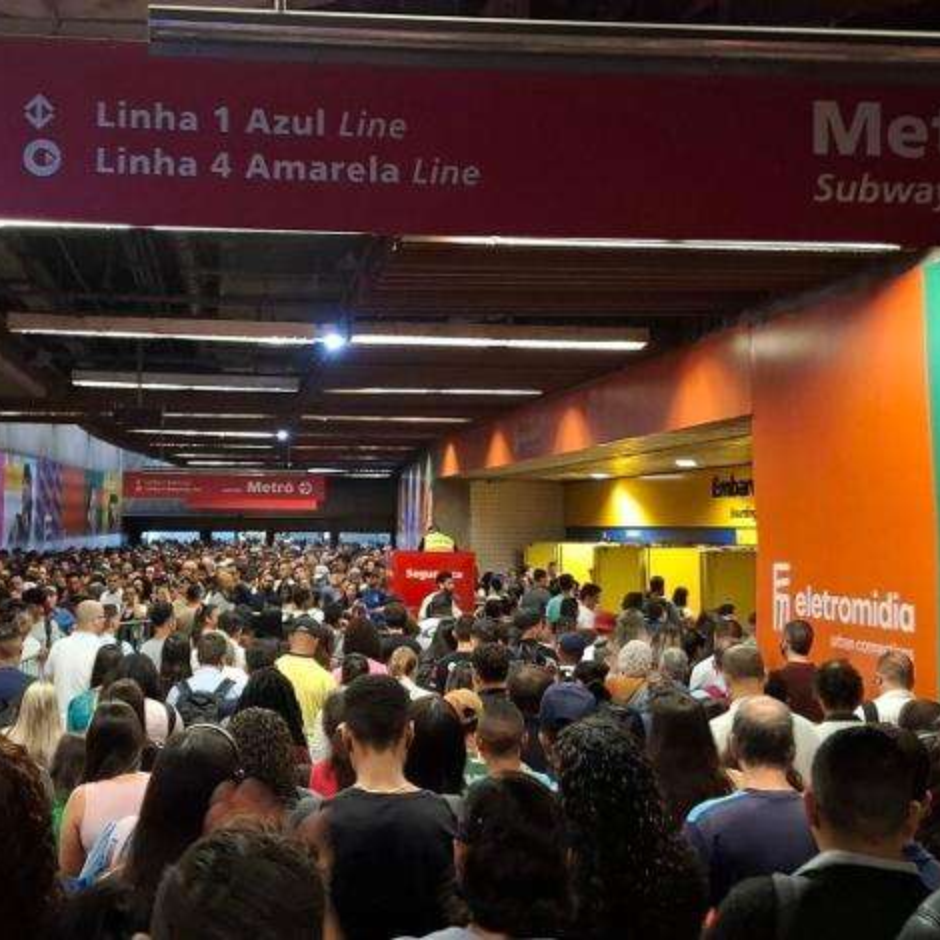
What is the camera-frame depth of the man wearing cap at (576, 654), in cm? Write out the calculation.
Opposite edges: (572, 630), (572, 677)
Real size across the view: about 30.4 cm
Size in the image = 677 - 630 = 47 px
Focal length: about 1220 px
Depth = focal length * real size / size in the image = 1220 * 30.4 / 47 = 789.1 cm
